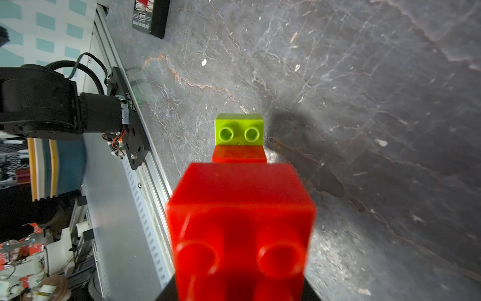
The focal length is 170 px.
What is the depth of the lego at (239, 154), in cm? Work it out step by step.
Real size ~ 3.1 cm
Edges: (213, 154), (265, 154)
Apparent size = 265 - 213 = 52 px
Depth = focal length * real size / apparent size = 170 * 3.1 / 52 = 10.1 cm
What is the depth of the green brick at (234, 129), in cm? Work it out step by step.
Real size ~ 3.1 cm
Edges: (215, 129), (263, 129)
Apparent size = 263 - 215 = 48 px
Depth = focal length * real size / apparent size = 170 * 3.1 / 48 = 11.0 cm
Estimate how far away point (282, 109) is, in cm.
13.5
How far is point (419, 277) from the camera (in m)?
0.092
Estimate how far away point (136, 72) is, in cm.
29.8
